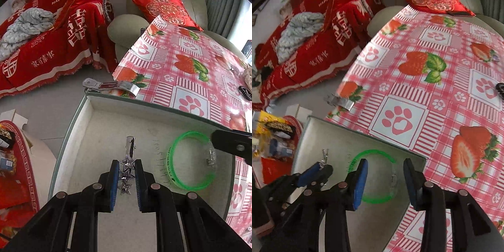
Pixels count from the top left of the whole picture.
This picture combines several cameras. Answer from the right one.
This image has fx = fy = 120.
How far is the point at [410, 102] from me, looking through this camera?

0.177 m

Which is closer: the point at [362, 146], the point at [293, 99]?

the point at [362, 146]

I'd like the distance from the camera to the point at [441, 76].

0.171 m

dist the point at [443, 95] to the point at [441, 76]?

0.040 m

